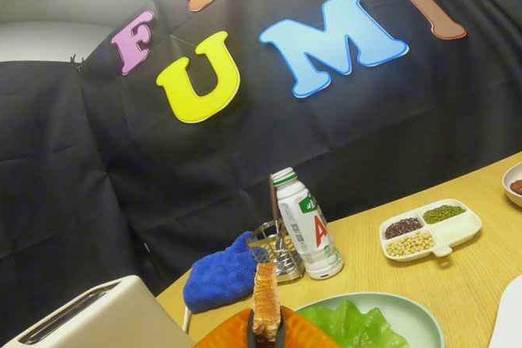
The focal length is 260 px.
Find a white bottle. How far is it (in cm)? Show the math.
Location: (309, 224)
Edges: (288, 232), (323, 214)
Apparent size = √((323 - 288)² + (232 - 214)²) = 39 px
True size ≈ 6.3 cm
Distance from the camera = focal length × true size / apparent size = 260 × 6.3 / 39 = 42.0 cm
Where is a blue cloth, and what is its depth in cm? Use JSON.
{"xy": [221, 280], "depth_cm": 43.2}
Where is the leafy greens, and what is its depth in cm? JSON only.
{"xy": [363, 335], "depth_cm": 20.6}
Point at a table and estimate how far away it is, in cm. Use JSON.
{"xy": [466, 291], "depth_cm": 20.7}
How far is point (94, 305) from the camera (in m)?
0.17
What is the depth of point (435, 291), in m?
0.24
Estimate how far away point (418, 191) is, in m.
0.62
